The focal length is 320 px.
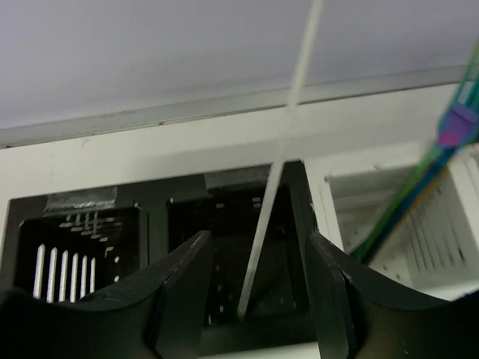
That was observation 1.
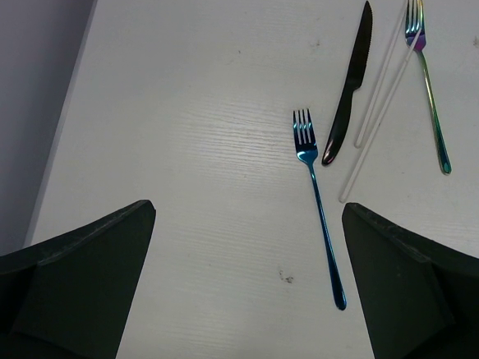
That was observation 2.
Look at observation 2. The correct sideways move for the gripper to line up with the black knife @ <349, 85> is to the right.
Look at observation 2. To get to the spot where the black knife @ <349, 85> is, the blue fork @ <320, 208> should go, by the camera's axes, 38 mm right, 139 mm up and 25 mm forward.
